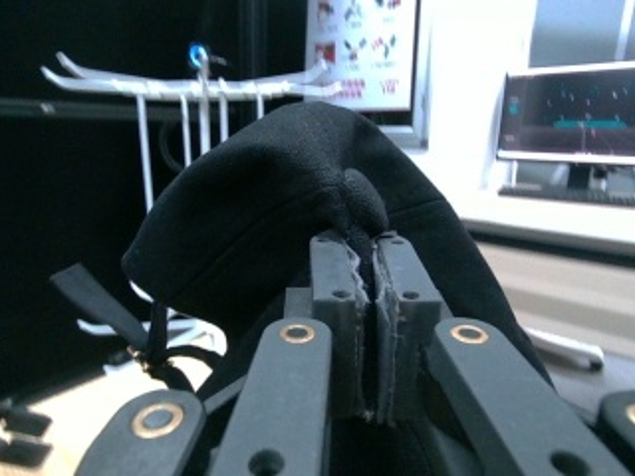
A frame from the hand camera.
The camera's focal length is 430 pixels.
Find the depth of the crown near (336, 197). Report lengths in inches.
5.3 in
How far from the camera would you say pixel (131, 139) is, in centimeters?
136.9 cm
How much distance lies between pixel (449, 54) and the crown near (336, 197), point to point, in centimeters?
162.9 cm
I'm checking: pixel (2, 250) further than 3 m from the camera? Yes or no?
no
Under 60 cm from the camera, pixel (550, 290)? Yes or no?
no
